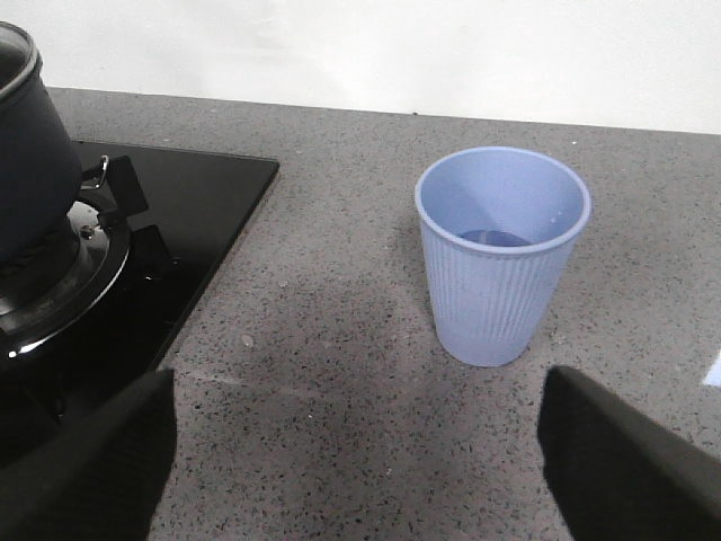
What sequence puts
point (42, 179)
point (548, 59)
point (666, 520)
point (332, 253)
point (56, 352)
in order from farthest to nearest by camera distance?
point (548, 59) → point (332, 253) → point (56, 352) → point (42, 179) → point (666, 520)

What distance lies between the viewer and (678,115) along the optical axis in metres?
0.475

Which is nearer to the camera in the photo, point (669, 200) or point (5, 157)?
point (5, 157)

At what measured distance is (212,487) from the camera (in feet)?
0.936

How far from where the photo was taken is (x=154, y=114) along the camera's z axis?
563 mm

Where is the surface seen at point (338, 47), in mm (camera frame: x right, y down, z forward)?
(-24, -192, 505)

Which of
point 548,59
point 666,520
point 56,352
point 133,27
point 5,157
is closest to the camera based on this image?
point 666,520

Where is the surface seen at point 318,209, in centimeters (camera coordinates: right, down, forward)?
(-3.7, -4.0, 44.3)

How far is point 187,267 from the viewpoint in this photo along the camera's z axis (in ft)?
1.288

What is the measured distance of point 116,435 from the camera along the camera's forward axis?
0.084 meters

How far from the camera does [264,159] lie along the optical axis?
0.481 m

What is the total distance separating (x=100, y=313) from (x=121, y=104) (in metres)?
0.304

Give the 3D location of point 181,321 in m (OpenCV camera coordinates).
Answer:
(-0.119, 0.041, 0.359)

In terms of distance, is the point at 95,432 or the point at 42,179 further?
the point at 42,179

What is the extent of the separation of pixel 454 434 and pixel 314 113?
0.358 m

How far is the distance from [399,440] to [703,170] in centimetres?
33.6

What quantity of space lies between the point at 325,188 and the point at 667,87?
296 millimetres

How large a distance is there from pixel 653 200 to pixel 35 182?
1.383 feet

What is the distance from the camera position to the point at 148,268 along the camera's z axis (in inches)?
15.53

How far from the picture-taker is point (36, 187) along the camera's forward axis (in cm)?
31.8

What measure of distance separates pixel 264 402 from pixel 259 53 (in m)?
0.351

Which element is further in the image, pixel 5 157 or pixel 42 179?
pixel 42 179

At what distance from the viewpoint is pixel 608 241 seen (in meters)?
0.395
